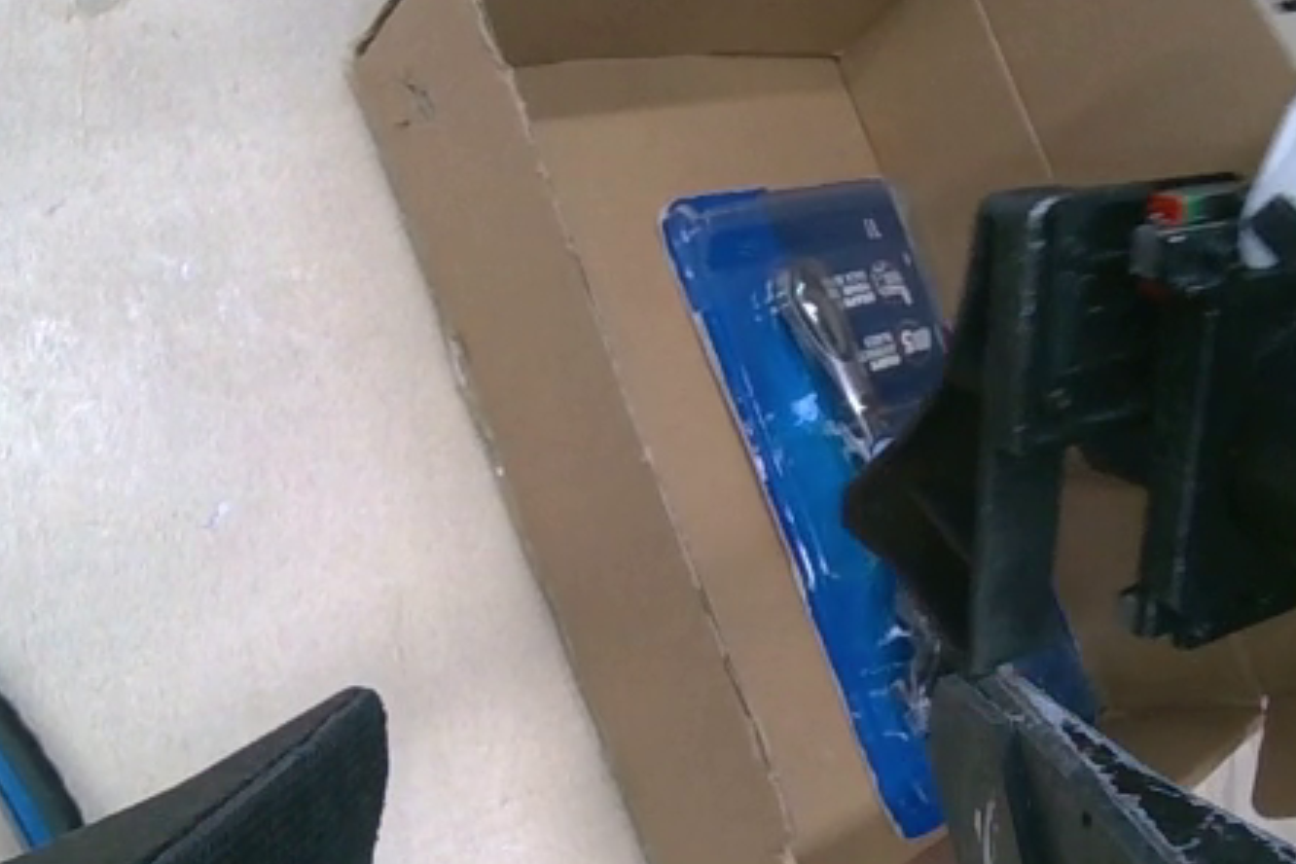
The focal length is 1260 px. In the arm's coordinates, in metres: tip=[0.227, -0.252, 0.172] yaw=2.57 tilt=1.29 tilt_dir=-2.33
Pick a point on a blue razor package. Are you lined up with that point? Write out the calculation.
Blue razor package: at (807, 284)
Where the gripper would land if lowered vertically: (311, 835)
Offset right in the image ≈ 0.123 m
Offset up in the image ≈ 0.172 m
Image right, in the arm's axes = (cos(yaw), sin(yaw)) = (cos(2.57), sin(2.57)) = (-0.841, 0.541)
Image up, in the arm's axes = (-sin(yaw), cos(yaw)) = (-0.541, -0.841)
Move = offset right × image right + offset up × image up = 0.123 × (-0.841, 0.541) + 0.172 × (-0.541, -0.841) = (-0.196, -0.078) m
Goal = tip + move = (0.227, -0.252) + (-0.196, -0.078) = (0.031, -0.330) m
Length of the move = √((-0.196)² + (-0.078)²) = 0.211 m
Lined up (within 0.02 m)? 0.211 ≥ 0.02, so no
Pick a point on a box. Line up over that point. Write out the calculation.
Box: at (617, 65)
Where the gripper would land if lowered vertically: (311, 835)
Offset right in the image ≈ 0.056 m
Offset up in the image ≈ 0.227 m
Image right, in the arm's axes = (cos(yaw), sin(yaw)) = (cos(2.57), sin(2.57)) = (-0.841, 0.541)
Image up, in the arm's axes = (-sin(yaw), cos(yaw)) = (-0.541, -0.841)
Move = offset right × image right + offset up × image up = 0.056 × (-0.841, 0.541) + 0.227 × (-0.541, -0.841) = (-0.170, -0.161) m
Goal = tip + move = (0.227, -0.252) + (-0.170, -0.161) = (0.057, -0.413) m
Length of the move = √((-0.170)² + (-0.161)²) = 0.234 m
Lined up already (within 0.02 m)? 0.234 ≥ 0.02, so no
